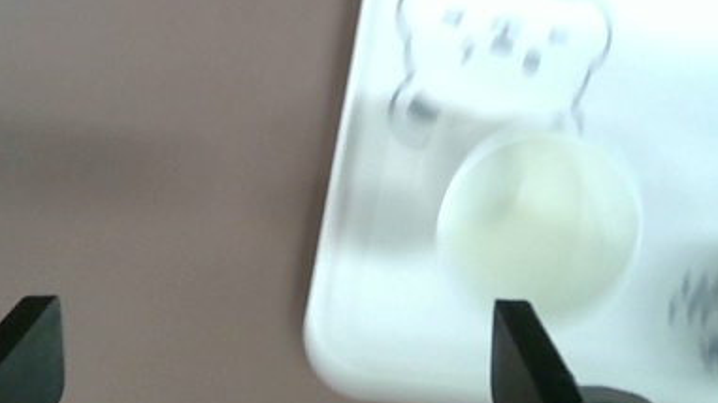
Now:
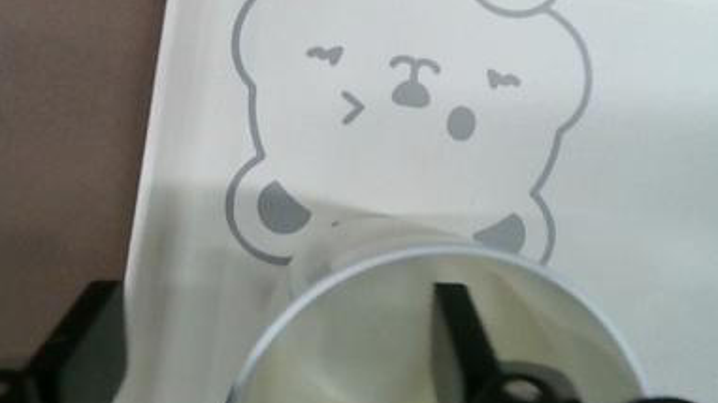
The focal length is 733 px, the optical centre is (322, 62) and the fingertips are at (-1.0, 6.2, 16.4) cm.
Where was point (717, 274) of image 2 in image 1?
[680, 153]
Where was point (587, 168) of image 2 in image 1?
[605, 90]
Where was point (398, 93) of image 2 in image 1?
[494, 43]
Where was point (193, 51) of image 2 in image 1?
[376, 17]
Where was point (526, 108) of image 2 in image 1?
[571, 53]
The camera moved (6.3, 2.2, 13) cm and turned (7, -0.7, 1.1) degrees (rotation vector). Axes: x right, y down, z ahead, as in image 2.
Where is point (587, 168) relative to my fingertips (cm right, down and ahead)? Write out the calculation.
Same point in image 1: (605, 90)
Lens distortion: small, but the parallax is too slight for a reliable depth
Depth: about 20.7 cm
Right of the camera = (x - centre x) * depth / focal length = (587 - 322) * 20.7 / 733 = 7.5 cm
Down from the camera = (y - centre y) * depth / focal length = (168 - 62) * 20.7 / 733 = 3.0 cm
From the fingertips = (right, down, depth) - fingertips = (7.5, 3.0, 20.7) - (-1.0, 6.2, 16.4) = (8.5, -3.2, 4.3) cm
Is that point where the fingertips would close? no
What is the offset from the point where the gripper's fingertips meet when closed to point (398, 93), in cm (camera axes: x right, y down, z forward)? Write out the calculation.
Same point in image 1: (494, 43)
Lens distortion: small
Without the rotation = (494, 43) rotated by (-7, 0.7, -1.1) degrees = (505, 129)
Disparity in x = 505 - 398 = 107 px
Pixels from centre = 505 - 322 = 183 px
Depth = (focal length * move right - pixels from centre * move ahead) / disparity = (733 * 6.3 - 183 * 13) / 107 = (4617.9 - 2379) / 107 = 2238.9 / 107 = 20.9 cm
Right of the camera = (x - centre x) * depth / focal length = (398 - 322) * 20.9 / 733 = 2.2 cm
Down from the camera = (y - centre y) * depth / focal length = (93 - 62) * 20.9 / 733 = 0.9 cm
From the fingertips = (right, down, depth) - fingertips = (2.2, 0.9, 20.9) - (-1.0, 6.2, 16.4) = (3.2, -5.3, 4.5) cm
Is that point where the fingertips would close? no
